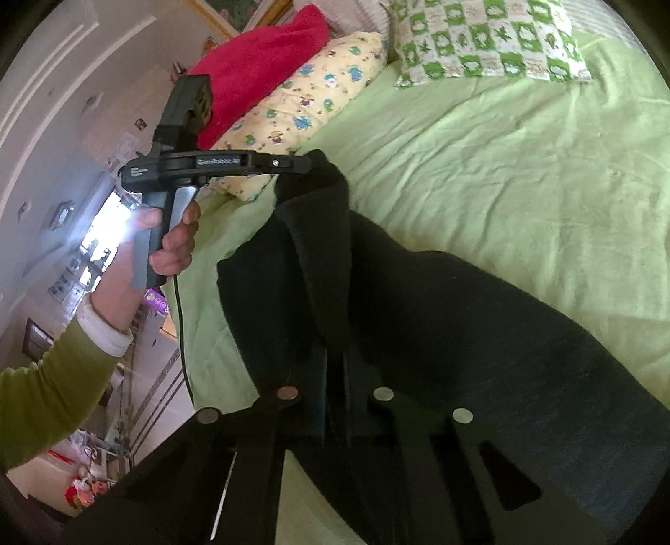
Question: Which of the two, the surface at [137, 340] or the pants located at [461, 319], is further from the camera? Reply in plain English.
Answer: It would be the surface at [137, 340].

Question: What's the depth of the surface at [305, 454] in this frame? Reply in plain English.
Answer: It's about 12.6 cm away.

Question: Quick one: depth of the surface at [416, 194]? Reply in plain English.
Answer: Its depth is about 21.7 cm.

